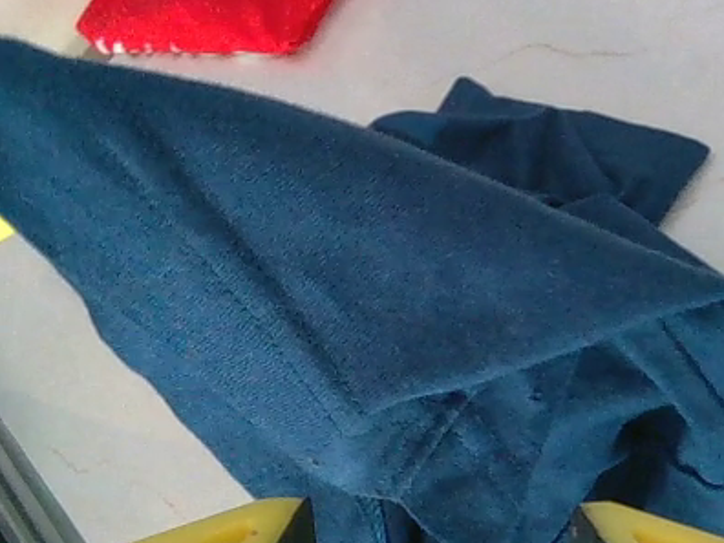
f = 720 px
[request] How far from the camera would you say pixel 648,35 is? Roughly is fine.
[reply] Close to 40 cm.
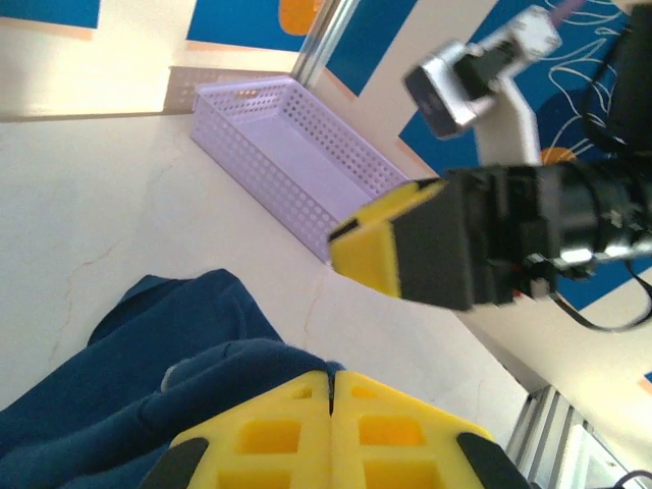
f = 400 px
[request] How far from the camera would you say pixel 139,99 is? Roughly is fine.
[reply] Close to 60 cm.
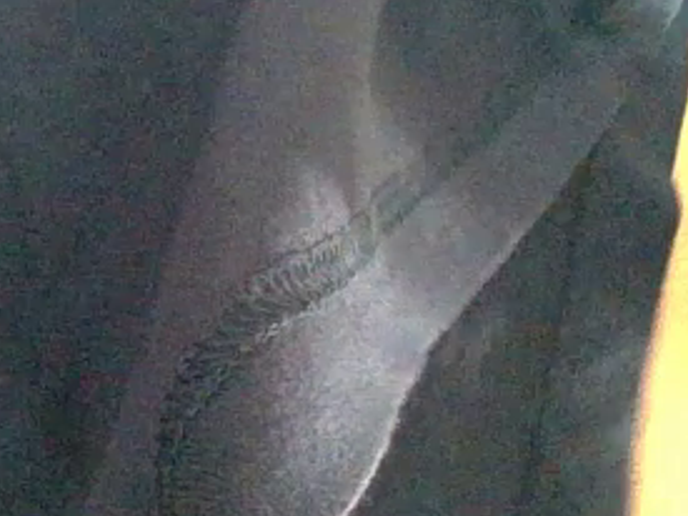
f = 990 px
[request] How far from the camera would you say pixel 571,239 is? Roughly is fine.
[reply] Close to 24 cm.
